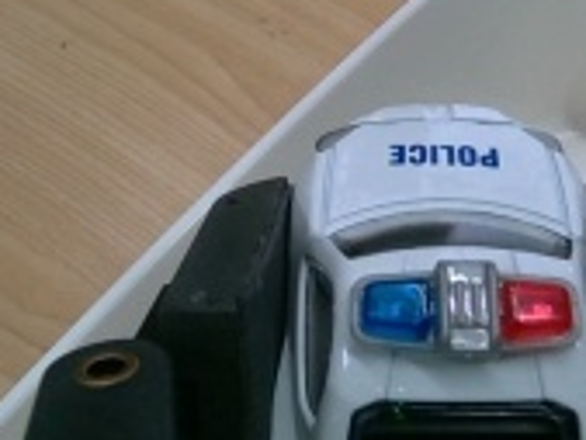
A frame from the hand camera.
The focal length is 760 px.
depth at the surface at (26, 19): 31.5 cm
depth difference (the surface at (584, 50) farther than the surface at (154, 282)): 9.1 cm
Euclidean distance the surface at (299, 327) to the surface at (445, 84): 11.3 cm
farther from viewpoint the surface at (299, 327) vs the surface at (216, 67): the surface at (216, 67)
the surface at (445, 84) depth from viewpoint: 18.1 cm
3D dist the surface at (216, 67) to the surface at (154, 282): 17.2 cm
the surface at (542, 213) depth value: 8.4 cm
